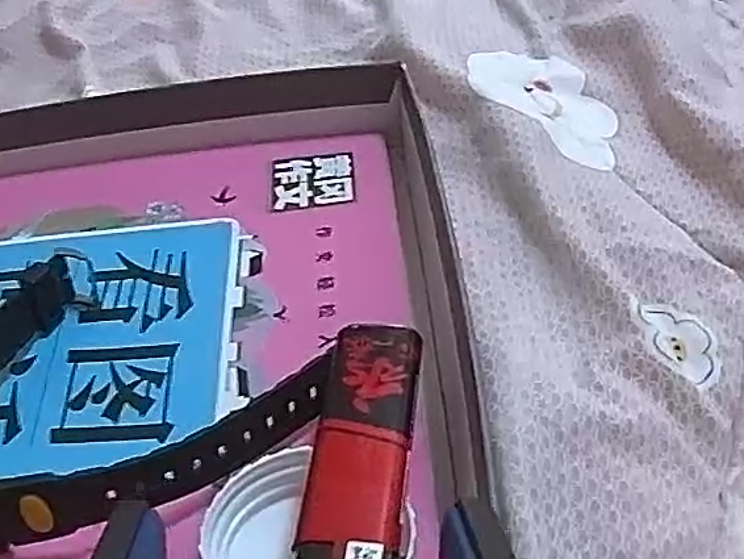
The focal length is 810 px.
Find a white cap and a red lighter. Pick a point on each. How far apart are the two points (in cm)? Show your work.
White cap: pixel (253, 553), depth ≈ 18.5 cm
Red lighter: pixel (364, 467), depth ≈ 18.0 cm
Gap in the image plane ≈ 3.4 cm
Depth gap = 18.5 - 18.0 = 0.5 cm
Total distance = sqrt(gap in the image plane^2 + depth gap^2) = sqrt(3.4^2 + 0.5^2) = 3.4 cm
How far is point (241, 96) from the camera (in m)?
0.317
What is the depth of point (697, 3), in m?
0.396
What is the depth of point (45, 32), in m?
0.432
